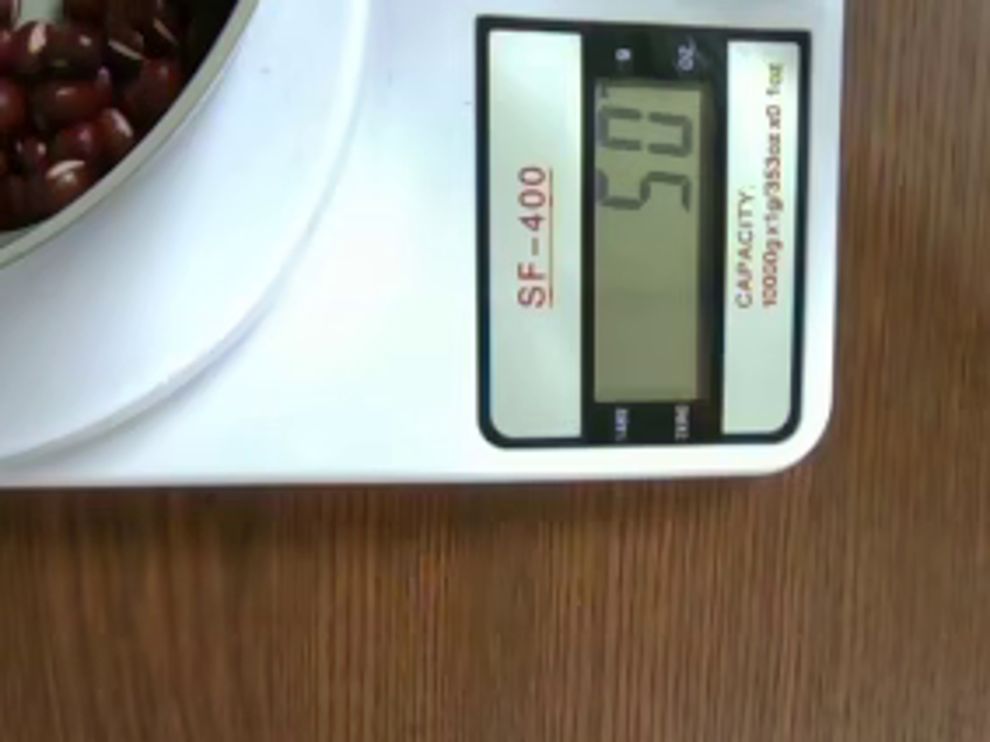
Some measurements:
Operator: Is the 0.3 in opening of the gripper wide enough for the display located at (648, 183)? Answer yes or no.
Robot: No.
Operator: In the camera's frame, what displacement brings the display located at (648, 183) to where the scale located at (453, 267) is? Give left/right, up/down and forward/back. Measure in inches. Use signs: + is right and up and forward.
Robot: [-1.3, -0.6, -0.2]
